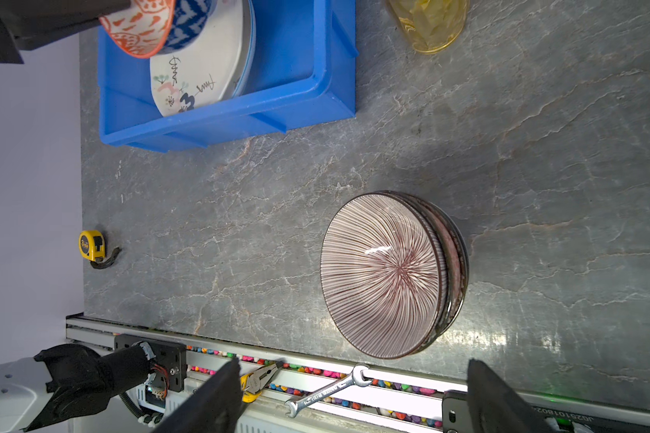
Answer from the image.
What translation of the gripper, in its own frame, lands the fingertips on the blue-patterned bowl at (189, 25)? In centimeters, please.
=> left: 13.7 cm / up: 12.9 cm / forward: 21.2 cm
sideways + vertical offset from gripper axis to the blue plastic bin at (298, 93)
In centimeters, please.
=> left: 4.4 cm / up: 8.1 cm
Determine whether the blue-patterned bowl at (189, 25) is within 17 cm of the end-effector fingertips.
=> nope
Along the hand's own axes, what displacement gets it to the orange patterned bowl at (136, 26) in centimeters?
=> left: 17.4 cm / up: 12.6 cm / forward: 20.0 cm
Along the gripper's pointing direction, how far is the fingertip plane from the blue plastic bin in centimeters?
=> 19.0 cm
